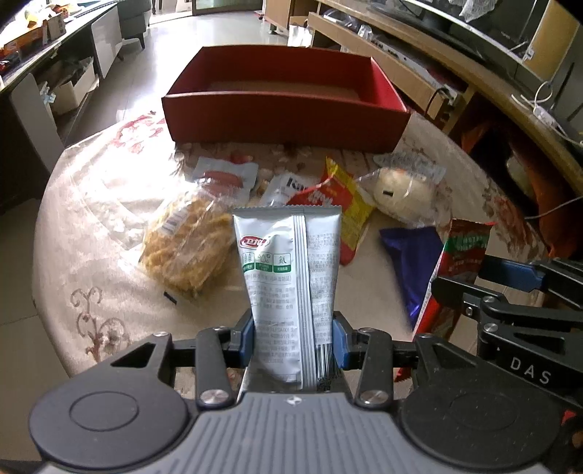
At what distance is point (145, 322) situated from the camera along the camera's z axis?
0.194 m

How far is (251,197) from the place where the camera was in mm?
260

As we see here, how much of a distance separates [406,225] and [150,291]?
25.9 cm

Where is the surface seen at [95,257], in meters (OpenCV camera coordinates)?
(-0.193, 0.004, 0.212)

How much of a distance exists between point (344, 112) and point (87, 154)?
0.334 m

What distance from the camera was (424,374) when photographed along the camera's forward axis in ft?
0.231

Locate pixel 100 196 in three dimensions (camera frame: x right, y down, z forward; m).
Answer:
(-0.218, -0.064, 0.243)

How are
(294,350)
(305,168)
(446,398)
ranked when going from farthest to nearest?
(305,168)
(294,350)
(446,398)

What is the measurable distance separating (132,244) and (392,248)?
248 mm

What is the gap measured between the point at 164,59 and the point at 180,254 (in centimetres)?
142.7

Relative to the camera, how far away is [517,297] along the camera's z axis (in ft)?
0.837

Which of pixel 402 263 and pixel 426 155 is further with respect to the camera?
pixel 426 155

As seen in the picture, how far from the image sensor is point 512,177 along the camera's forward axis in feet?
1.377

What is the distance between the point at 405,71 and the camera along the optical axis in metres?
0.453

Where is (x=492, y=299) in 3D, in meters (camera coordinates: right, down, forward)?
(0.098, 0.023, 0.106)

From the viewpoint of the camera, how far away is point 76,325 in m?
0.180

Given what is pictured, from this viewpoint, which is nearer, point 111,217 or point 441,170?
point 111,217

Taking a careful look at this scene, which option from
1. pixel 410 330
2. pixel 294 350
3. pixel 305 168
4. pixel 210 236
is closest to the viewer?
pixel 294 350

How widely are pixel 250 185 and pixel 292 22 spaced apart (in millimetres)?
1142

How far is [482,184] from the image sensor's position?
336 millimetres

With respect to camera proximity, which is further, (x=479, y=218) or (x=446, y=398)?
(x=479, y=218)

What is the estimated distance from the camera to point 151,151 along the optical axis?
28.1 centimetres

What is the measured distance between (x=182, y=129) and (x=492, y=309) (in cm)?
32.9
